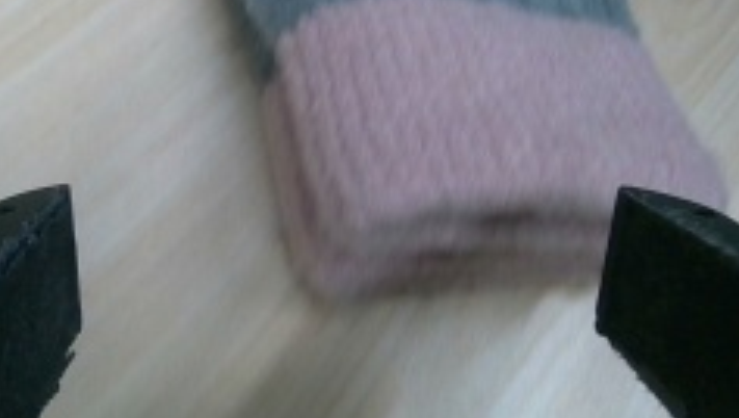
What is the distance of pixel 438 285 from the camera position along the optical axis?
0.154 meters

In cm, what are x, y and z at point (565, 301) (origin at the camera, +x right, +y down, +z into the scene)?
(4.4, 2.1, 16.1)

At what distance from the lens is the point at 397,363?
14.4 centimetres

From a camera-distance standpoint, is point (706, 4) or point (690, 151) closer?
point (690, 151)

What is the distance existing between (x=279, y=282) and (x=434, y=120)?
1.85 inches

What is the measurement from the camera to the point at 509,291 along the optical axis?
158 millimetres

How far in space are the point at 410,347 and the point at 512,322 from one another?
0.025m

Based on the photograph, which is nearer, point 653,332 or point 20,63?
point 653,332

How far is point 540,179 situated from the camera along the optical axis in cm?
13.8

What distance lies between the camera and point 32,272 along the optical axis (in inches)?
2.86

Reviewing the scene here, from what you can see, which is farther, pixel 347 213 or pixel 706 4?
pixel 706 4

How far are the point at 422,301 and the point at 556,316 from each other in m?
0.031

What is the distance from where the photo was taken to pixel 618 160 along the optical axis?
0.140 metres

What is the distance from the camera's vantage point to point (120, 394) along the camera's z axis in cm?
12.6

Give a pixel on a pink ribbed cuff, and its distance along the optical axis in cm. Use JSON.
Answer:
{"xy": [475, 151], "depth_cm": 13.7}

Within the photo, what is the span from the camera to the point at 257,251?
0.477 feet

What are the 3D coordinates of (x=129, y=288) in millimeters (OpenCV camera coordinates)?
(-49, 16, 135)

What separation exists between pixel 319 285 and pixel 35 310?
74 mm
